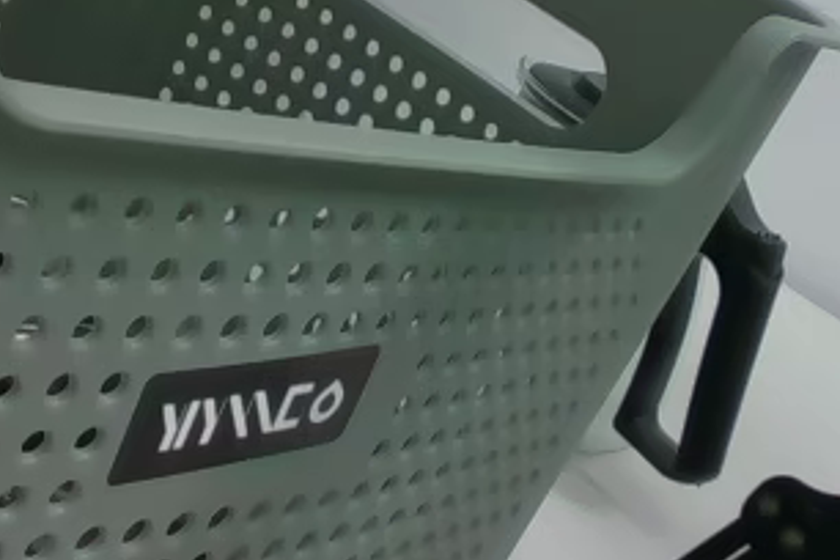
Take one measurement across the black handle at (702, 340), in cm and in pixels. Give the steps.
Actual span ≈ 10.0 cm
Edge pixels: (660, 469), (751, 196)
Apparent span = sqrt((751 - 660)^2 + (469 - 196)^2) = 288 px
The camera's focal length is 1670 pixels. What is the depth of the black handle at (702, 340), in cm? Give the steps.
Depth = focal length * actual span / apparent span = 1670 * 10.0 / 288 = 58.0 cm
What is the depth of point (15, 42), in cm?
53.0
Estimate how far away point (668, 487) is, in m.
0.619
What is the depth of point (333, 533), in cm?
33.4
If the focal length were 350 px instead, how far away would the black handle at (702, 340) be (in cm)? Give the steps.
Depth = focal length * actual span / apparent span = 350 * 10.0 / 288 = 12.2 cm
